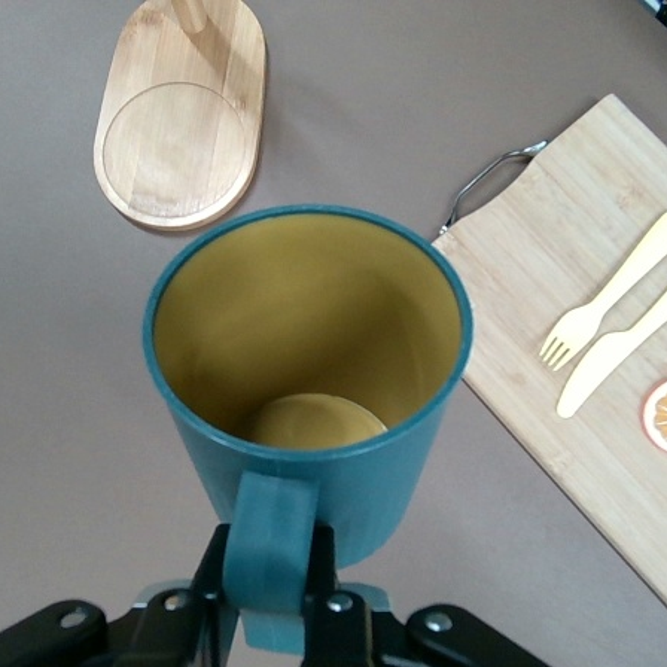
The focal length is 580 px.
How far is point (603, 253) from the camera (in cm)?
43.9
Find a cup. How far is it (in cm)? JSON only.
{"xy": [308, 331], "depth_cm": 19.8}
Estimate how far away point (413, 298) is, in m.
0.166
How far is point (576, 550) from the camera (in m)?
0.429
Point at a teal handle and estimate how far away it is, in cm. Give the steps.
Position in the image: (276, 509)
Endpoints: (224, 557), (307, 566)
Size in the image = √((307 − 224)² + (566 − 557)²) = 83 px
True size ≈ 1.8 cm
Distance from the camera = focal length × true size ÷ size in the image = 580 × 1.8 ÷ 83 = 12.6 cm
